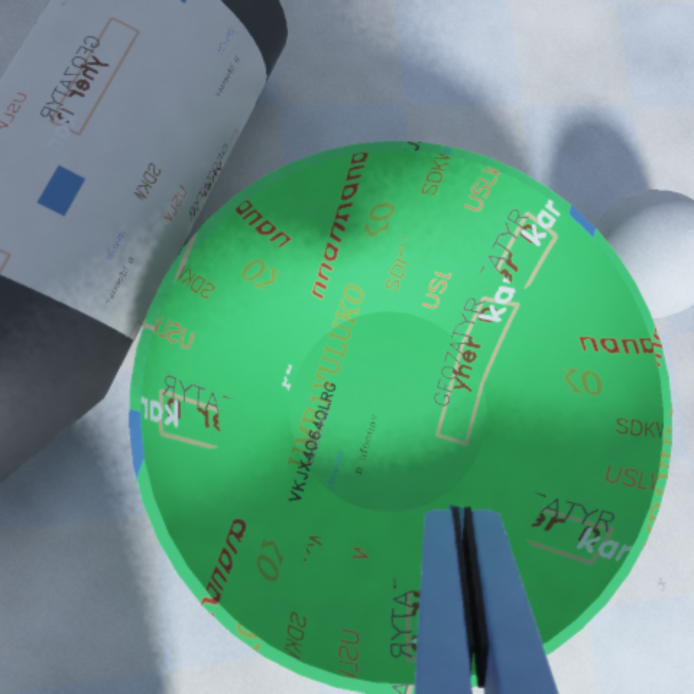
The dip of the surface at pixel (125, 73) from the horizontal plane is 16°.
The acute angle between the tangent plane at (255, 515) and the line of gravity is 43°.
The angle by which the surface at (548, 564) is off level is 54°.
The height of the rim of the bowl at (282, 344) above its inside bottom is 4.1 cm.
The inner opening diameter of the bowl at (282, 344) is 12.7 cm.
